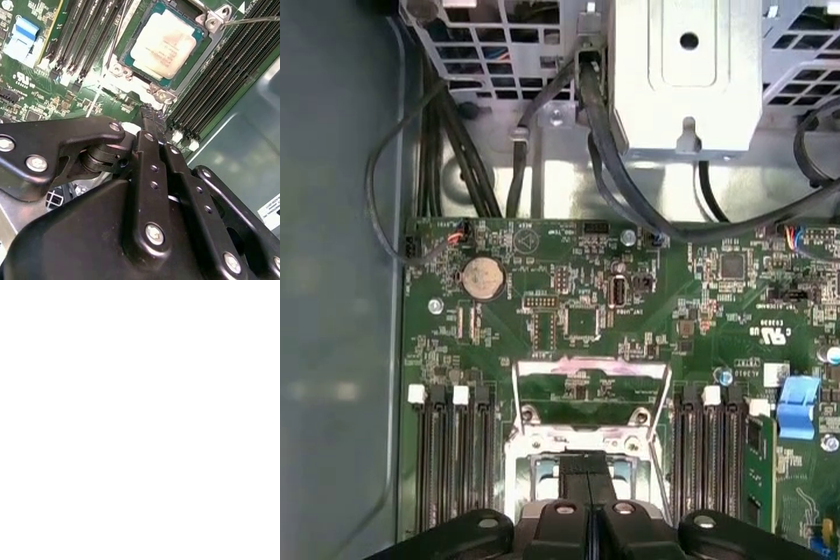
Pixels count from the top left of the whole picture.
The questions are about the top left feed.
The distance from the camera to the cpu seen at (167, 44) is 0.186 metres.
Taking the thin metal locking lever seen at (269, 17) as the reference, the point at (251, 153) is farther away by 0.044 metres.
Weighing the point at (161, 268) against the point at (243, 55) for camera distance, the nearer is the point at (161, 268).
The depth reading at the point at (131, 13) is 0.178 metres.
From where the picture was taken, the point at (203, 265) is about 0.068 metres away.
